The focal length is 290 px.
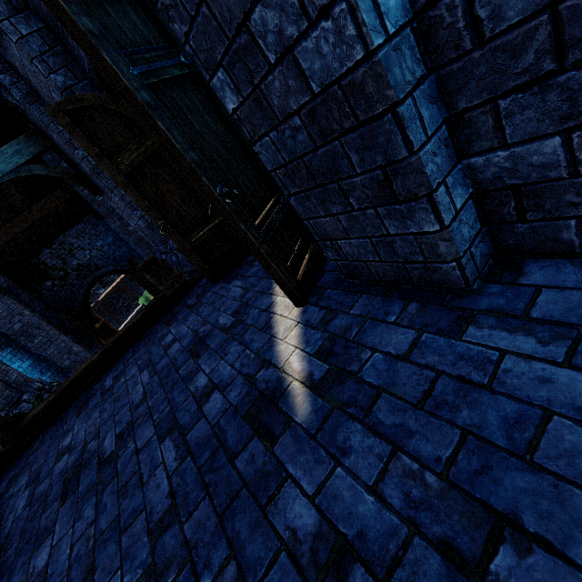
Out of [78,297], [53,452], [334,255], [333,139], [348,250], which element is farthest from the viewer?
[78,297]

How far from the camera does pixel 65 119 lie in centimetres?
322

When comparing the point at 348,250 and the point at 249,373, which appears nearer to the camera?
the point at 348,250

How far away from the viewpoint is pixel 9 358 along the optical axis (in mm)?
10633

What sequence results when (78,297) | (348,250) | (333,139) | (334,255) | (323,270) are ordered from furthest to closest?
(78,297)
(323,270)
(334,255)
(348,250)
(333,139)

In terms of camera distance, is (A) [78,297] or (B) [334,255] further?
(A) [78,297]

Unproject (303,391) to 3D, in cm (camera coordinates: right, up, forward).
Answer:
(7, -58, 169)

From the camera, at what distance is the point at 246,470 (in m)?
1.52

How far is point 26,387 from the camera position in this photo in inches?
263

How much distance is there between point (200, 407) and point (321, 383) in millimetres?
1065

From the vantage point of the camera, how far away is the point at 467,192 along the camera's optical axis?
1.36m

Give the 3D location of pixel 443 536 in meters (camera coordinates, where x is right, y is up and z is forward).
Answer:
(0.47, -0.76, 0.90)

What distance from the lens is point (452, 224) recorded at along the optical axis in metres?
1.32

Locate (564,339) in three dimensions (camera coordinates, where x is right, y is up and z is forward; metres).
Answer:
(1.03, -0.18, 1.10)

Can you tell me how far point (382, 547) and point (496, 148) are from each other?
5.07 ft

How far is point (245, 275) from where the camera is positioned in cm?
375

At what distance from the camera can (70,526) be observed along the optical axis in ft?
6.81

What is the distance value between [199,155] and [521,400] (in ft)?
6.69

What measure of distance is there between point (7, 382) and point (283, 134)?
854 cm

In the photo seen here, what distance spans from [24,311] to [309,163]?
44.7 ft

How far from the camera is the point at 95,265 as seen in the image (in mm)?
14195

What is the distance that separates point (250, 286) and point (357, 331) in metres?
1.83
